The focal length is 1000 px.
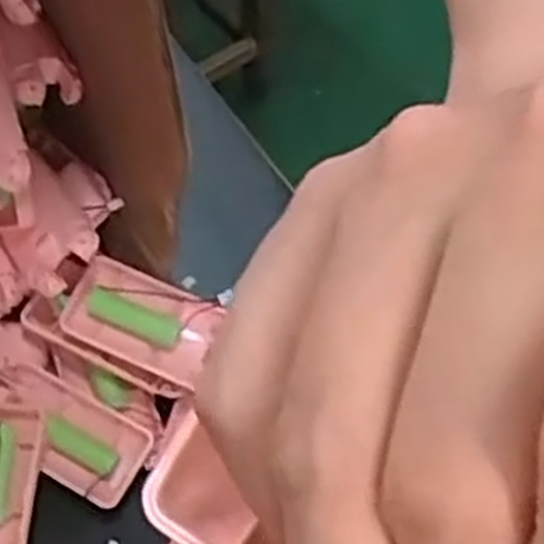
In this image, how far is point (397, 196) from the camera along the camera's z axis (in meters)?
0.138

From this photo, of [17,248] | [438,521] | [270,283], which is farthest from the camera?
[17,248]

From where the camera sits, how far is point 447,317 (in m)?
0.126

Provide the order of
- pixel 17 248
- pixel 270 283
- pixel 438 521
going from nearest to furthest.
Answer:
pixel 438 521, pixel 270 283, pixel 17 248

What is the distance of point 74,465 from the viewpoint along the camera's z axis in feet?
1.611

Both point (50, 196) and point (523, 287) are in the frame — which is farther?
point (50, 196)

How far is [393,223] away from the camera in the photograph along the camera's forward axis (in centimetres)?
13.7

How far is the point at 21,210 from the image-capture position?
0.475 meters

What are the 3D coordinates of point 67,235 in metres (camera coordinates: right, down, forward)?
(-0.100, -0.018, 0.486)

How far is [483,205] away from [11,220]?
15.24 inches

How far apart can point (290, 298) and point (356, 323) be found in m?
0.012

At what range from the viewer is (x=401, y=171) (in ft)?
0.457

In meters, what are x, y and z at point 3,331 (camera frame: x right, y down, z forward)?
(-0.142, 0.031, 0.518)

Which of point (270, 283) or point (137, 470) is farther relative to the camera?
point (137, 470)

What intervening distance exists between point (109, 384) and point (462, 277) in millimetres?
412

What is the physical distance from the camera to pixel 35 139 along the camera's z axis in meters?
0.558

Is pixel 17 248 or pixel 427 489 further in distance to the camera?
pixel 17 248

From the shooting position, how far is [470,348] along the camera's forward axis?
0.122 meters

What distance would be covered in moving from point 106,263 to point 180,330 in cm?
5.0

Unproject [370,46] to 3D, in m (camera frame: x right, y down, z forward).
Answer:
(0.169, -0.393, 1.840)

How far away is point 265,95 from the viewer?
1.497 m

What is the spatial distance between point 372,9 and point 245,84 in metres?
0.465

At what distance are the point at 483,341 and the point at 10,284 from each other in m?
0.411
